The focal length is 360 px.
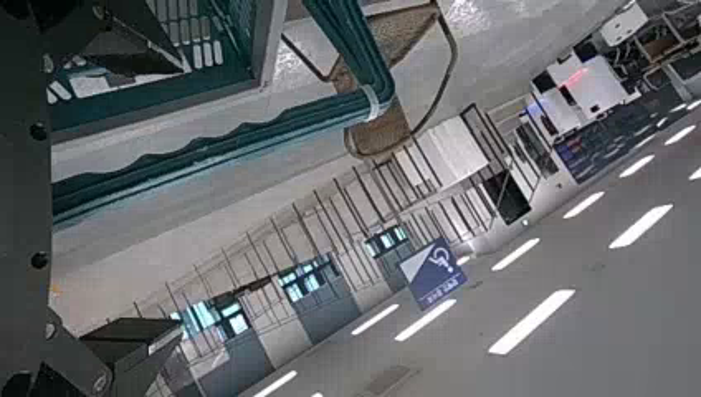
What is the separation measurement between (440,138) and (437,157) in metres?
0.298

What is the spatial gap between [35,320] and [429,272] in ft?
12.380

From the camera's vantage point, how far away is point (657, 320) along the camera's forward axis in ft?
9.181

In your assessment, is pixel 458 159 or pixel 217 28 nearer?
pixel 217 28

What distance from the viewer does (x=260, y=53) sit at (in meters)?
0.295

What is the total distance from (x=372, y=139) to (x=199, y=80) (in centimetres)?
139.8

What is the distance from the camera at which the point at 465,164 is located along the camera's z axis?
5061 mm

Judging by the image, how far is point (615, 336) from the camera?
9.419ft

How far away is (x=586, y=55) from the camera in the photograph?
5.345m

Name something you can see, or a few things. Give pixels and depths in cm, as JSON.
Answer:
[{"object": "chair", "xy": [379, 131], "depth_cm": 167.6}, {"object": "handle", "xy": [356, 50], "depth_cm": 18.6}]

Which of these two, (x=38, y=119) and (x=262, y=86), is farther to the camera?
(x=262, y=86)

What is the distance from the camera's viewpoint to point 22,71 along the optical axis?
142 millimetres

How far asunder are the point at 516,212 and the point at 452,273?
379.3cm

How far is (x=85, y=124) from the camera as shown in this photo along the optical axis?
0.854 feet

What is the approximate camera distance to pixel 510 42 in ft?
11.753

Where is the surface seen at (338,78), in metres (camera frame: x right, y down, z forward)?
(-0.061, -0.514, 1.480)

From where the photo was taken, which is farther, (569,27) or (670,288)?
(569,27)

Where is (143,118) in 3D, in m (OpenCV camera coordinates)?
(-0.166, -0.067, 0.282)
